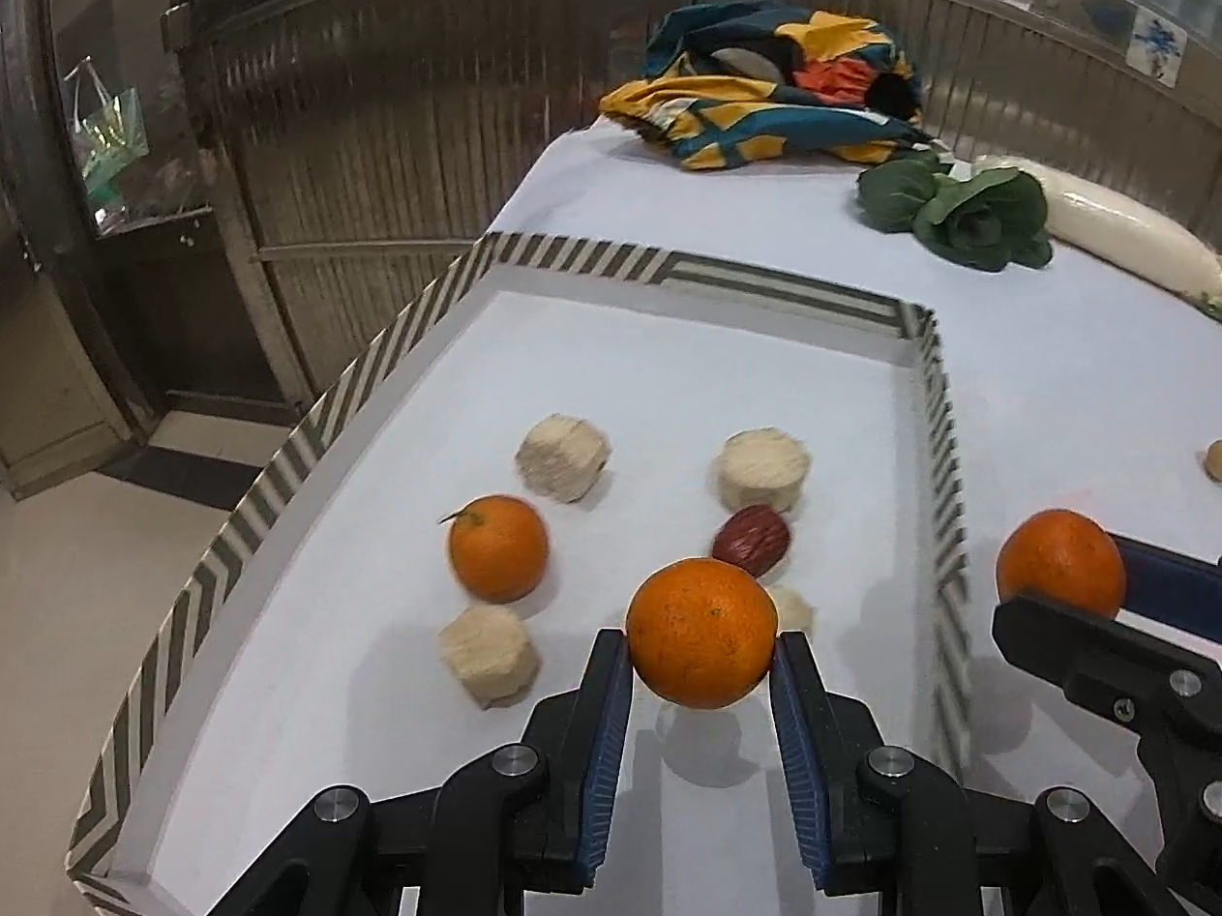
In terms of distance from the camera, is the red date near (x=752, y=539) closer or farther than the tray near (x=668, y=271)?
=> closer
In comparison with the red date near (x=752, y=539), is the pale chunk near (x=489, y=667) positioned left or right in the photo?
=> left
With the tray near (x=668, y=271) as the fixed target, is the pale chunk near (x=489, y=667) moved down or up in the image?
=> up
Is the orange near (x=703, y=631) narrow enough to fit between fingers with a 3 inches opening?
=> Yep.
Could you work out how the tray near (x=668, y=271) must move to reach the orange near (x=703, y=631), in terms of the camera's left/right, up/down and forward/back? Give it in inches. Use signs: + is right and down and forward.
=> 0.6, 5.4, -6.2
In the image, does the red date near (x=752, y=539) appear up or down from the tray near (x=668, y=271)?
=> down
